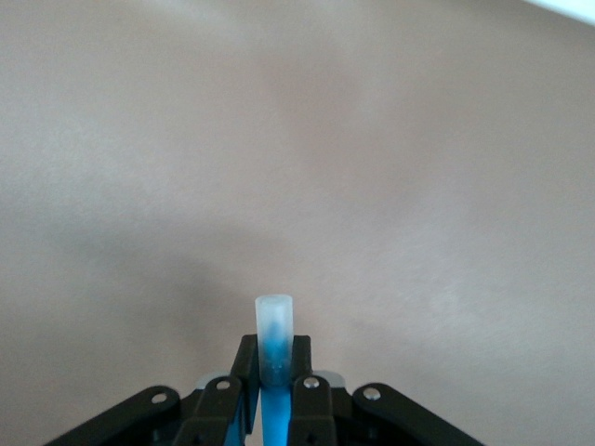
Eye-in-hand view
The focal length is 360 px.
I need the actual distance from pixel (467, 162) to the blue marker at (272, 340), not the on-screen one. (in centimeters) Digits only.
22.0
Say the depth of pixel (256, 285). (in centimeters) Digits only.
26.8
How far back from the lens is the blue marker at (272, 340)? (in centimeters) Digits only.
14.0
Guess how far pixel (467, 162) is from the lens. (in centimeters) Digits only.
28.0
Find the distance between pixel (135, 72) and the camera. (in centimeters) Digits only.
28.6
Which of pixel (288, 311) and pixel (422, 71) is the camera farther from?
pixel (422, 71)
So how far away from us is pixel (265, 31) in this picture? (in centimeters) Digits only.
29.0
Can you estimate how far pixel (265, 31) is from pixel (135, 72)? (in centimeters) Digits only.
11.0
